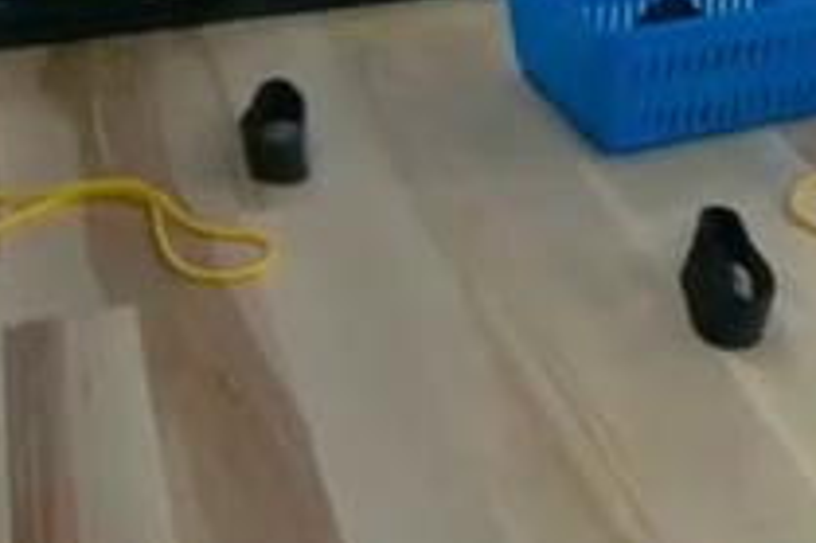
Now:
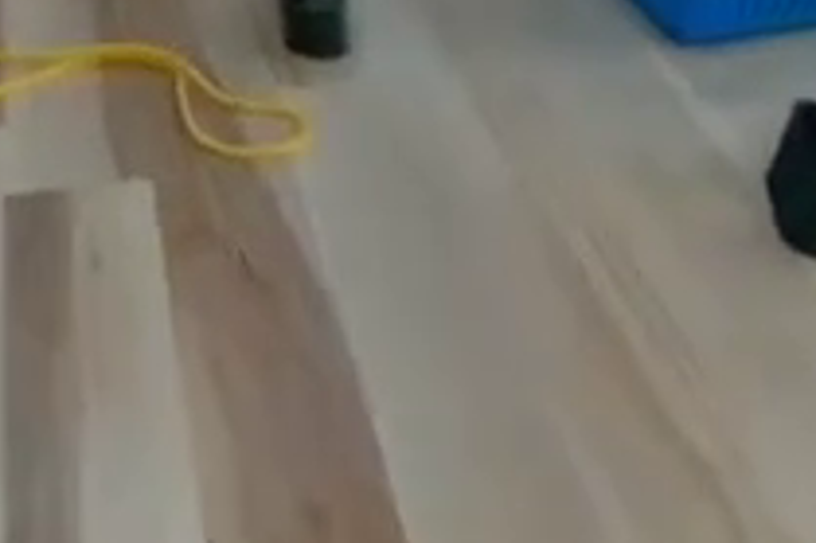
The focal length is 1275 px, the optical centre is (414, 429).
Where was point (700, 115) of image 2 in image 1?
[624, 220]
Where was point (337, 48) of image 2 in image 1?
[298, 174]
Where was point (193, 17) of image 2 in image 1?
[166, 150]
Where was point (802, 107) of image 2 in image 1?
[710, 212]
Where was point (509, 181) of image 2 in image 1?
[453, 291]
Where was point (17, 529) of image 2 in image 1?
out of view
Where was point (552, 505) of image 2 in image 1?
out of view
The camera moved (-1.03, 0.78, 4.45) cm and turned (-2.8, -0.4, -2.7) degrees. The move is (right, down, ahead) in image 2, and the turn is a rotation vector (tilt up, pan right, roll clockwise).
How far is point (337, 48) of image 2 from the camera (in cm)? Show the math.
In image 1: (298, 174)
Lens distortion: small
Without the rotation = (298, 174) rotated by (2.8, 0.4, 2.7) degrees = (319, 104)
Shift in y = 104 − 48 = 56 px
Pixels from centre = 104 − 429 = -325 px
Depth = (focal length × move down − pixels from centre × move ahead) ÷ shift = (1275 × 0.78 − (-325) × 4.45) ÷ 56 = (994.5 − (-1446.25)) ÷ 56 = 2440.75 ÷ 56 = 43.6 cm
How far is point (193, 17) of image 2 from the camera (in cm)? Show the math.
In image 1: (166, 150)
Lens distortion: small
Without the rotation = (166, 150) rotated by (2.8, 0.4, 2.7) degrees = (187, 73)
Shift in y = 73 − 17 = 56 px
Pixels from centre = 73 − 429 = -356 px
Depth = (focal length × move down − pixels from centre × move ahead) ÷ shift = (1275 × 0.78 − (-356) × 4.45) ÷ 56 = (994.5 − (-1584.2)) ÷ 56 = 2578.7 ÷ 56 = 46.0 cm
